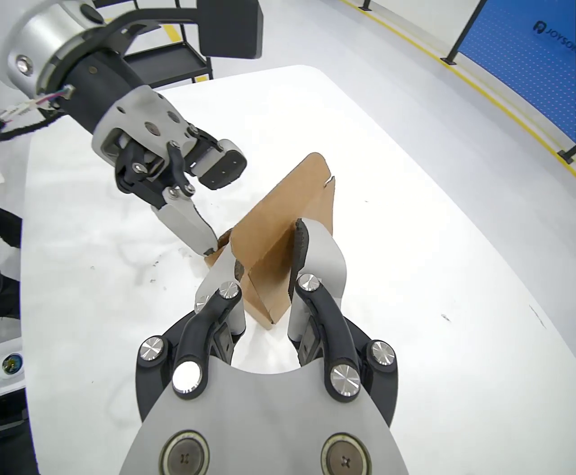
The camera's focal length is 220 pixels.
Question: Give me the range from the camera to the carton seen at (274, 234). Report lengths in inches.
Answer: The carton seen at (274, 234) lies at roughly 4.7 inches from the camera.

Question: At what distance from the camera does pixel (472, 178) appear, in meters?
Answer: From the viewpoint of this photo, pixel (472, 178) is 1.255 meters away.

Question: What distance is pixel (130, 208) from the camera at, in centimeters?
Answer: The depth of pixel (130, 208) is 29.0 centimeters.

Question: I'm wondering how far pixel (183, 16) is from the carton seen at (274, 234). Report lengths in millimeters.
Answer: distance from the carton seen at (274, 234) to pixel (183, 16) is roughly 145 millimeters

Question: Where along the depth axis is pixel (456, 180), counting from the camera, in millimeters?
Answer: The distance between the lens and pixel (456, 180) is 1236 millimeters.

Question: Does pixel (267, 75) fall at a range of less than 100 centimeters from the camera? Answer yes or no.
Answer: yes

